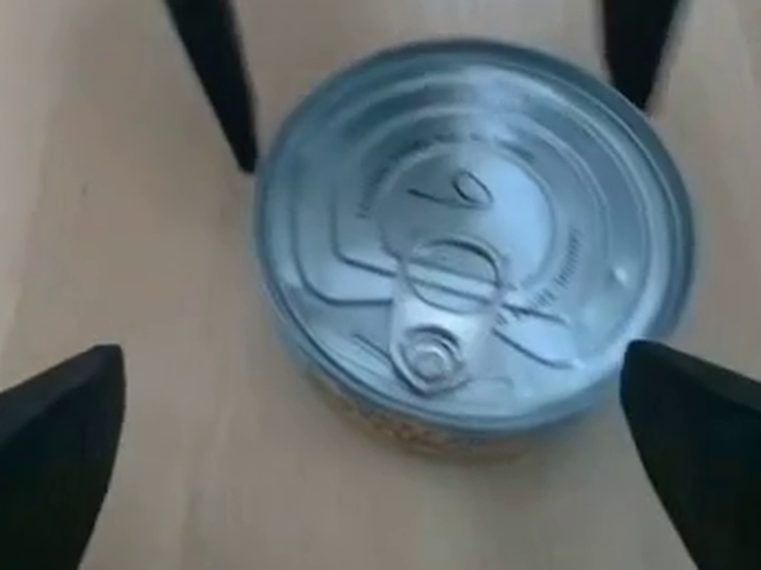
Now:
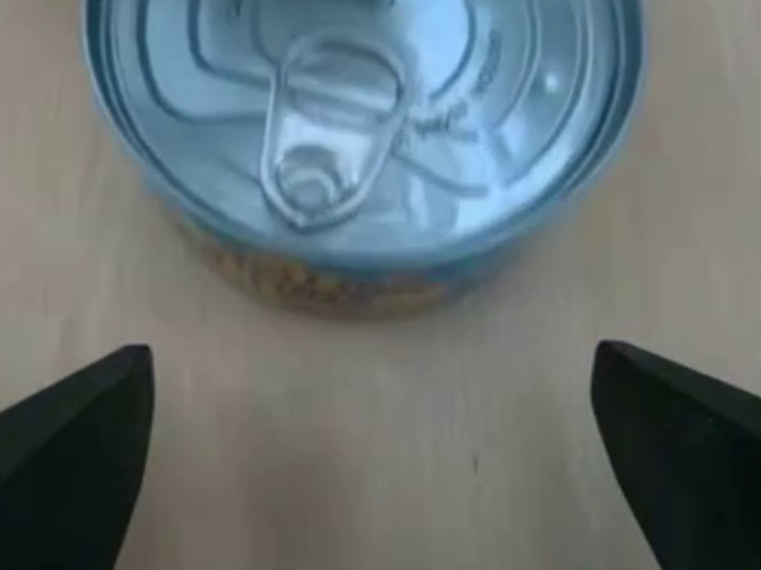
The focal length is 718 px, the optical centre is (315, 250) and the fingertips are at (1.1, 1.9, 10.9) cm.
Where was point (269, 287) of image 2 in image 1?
[389, 433]
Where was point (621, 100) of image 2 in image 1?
[680, 287]
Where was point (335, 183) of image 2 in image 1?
[449, 356]
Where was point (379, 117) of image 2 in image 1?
[483, 302]
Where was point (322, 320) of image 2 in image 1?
[422, 466]
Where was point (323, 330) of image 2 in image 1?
[423, 476]
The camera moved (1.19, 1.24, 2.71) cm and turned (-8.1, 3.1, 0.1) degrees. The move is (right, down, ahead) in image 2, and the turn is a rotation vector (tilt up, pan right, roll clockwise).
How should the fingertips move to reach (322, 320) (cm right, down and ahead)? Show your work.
Match in image 1: (422, 466)
Lens distortion: small
With the camera's turn undone = (422, 466) rotated by (8.1, -3.1, -0.1) degrees = (380, 358)
Disparity in x = 380 - 322 = 58 px
Pixels from centre = 380 - 315 = 65 px
Depth = (focal length · move right - pixels from centre · move ahead) / disparity = (718 · 1.19 - 65 · 2.71) / 58 = (854.42 - 176.15) / 58 = 678.27 / 58 = 11.7 cm
Right of the camera = (x - centre x) · depth / focal length = (322 - 315) · 11.7 / 718 = 0.1 cm
Down from the camera = (y - centre y) · depth / focal length = (320 - 250) · 11.7 / 718 = 1.1 cm
From the fingertips = (right, down, depth) - fingertips = (0.1, 1.1, 11.7) - (1.1, 1.9, 10.9) = (-1.0, -0.8, 0.8) cm
Would the fingertips close on that exact spot? maybe
